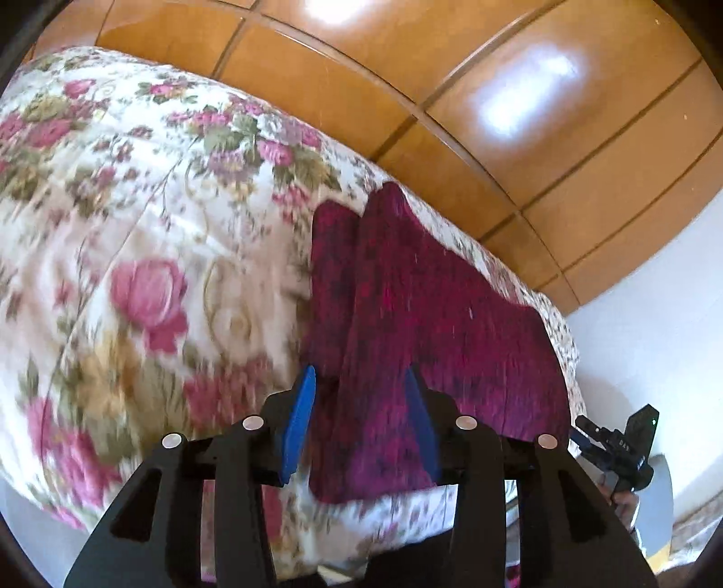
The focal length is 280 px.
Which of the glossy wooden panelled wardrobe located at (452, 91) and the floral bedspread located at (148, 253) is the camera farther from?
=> My answer is the glossy wooden panelled wardrobe.
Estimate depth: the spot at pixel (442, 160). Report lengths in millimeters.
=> Roughly 545 millimeters.
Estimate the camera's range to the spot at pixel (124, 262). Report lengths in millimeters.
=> Looks like 134 millimeters.
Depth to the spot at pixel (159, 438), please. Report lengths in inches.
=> Approximately 4.1 inches.
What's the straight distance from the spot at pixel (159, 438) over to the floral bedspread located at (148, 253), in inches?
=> Best guess: 4.8 inches.
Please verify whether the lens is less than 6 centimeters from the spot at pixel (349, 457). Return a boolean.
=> false
